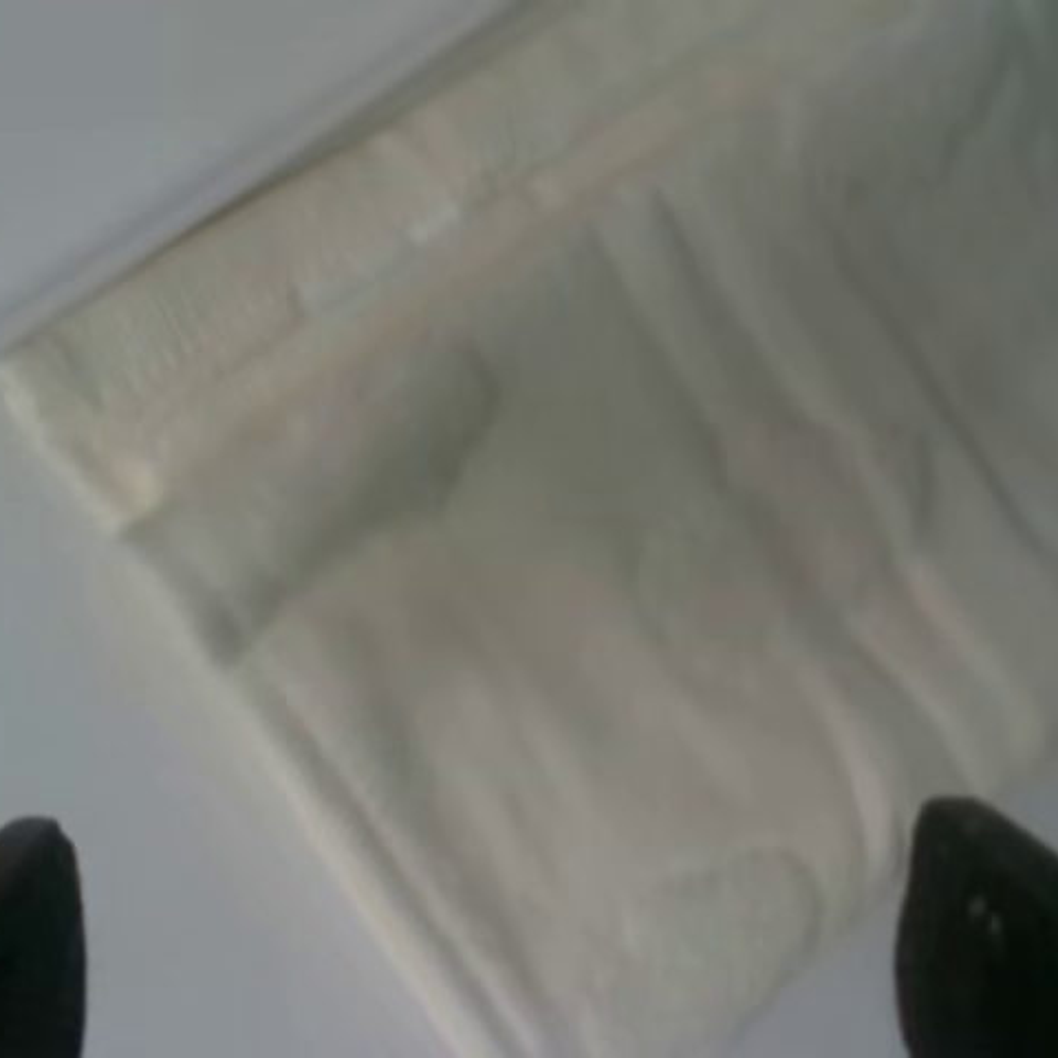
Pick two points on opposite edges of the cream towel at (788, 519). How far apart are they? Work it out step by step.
Actual size ~ 12.1 cm
Endpoints: (480, 73), (975, 789)
Size in pixels = sqrt((975 - 480)**2 + (789 - 73)**2) = 870 px
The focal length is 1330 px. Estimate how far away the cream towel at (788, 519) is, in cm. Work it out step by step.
Distance from the camera = focal length * actual size / size in pixels = 1330 * 12.1 / 870 = 18.5 cm
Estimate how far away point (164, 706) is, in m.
0.169
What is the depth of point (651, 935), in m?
0.179
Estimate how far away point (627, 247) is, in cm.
17.9
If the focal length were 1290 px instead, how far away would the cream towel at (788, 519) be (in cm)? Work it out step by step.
Distance from the camera = focal length * actual size / size in pixels = 1290 * 12.1 / 870 = 17.9 cm
